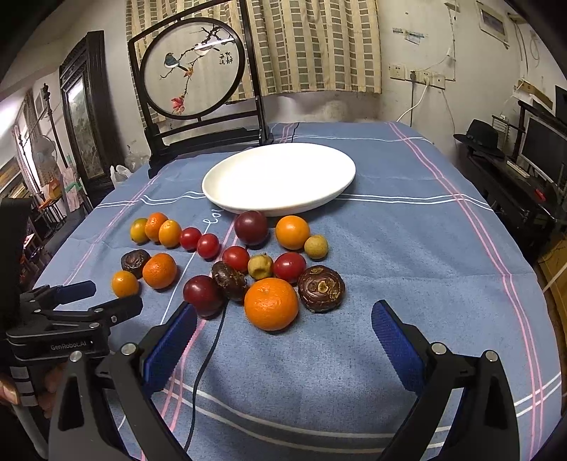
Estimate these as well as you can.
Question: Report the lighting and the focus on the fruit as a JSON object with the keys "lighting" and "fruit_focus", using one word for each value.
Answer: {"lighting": "bright", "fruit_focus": "sharp"}

Question: Depth to the brown wrinkled fruit seen at 321,288, please. Use centimeters. A rough figure will do.
Answer: 18

Question: So is the point at 273,405 further from the camera than 30 centimeters, would you say? Return a boolean.
Answer: False

Question: What's the depth of the point at 420,262 in this frame in centimeters? A rough figure will do.
Answer: 21

Question: The plate seen at 280,209 closer than the orange mandarin seen at 271,303? Return a boolean.
Answer: False

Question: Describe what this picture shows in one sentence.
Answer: Assorted orange, red and brown round fruits and an empty white oval dish sit on a table with a blue striped cloth in a cluttered room, with dark gripper arms with blue pads in the foreground.

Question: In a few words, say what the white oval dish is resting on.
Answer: a blue striped tablecloth

